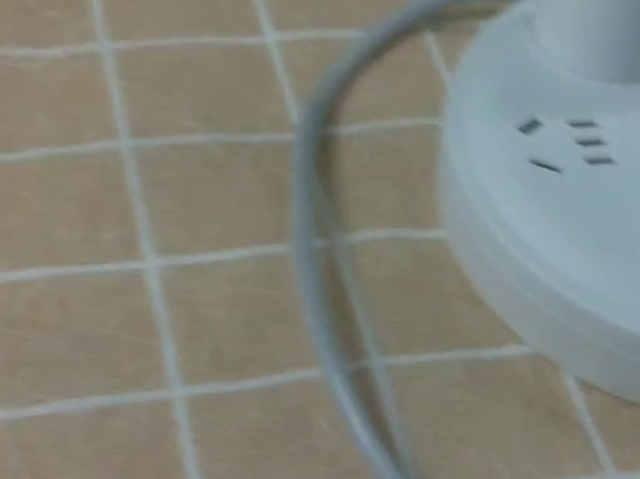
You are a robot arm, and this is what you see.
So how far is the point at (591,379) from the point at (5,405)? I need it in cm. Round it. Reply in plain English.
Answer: Straight-line distance, the point at (591,379) to the point at (5,405): 14 centimeters.
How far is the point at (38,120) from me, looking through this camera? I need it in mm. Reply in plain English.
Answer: The distance from the camera to the point at (38,120) is 340 millimeters.
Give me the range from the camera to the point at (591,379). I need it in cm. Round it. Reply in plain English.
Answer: The point at (591,379) lies at roughly 29 centimeters from the camera.
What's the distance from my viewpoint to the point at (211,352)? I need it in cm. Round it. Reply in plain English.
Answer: In camera coordinates, the point at (211,352) has a depth of 29 centimeters.
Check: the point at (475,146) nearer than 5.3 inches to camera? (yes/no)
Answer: No.
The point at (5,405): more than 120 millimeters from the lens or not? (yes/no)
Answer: Yes.
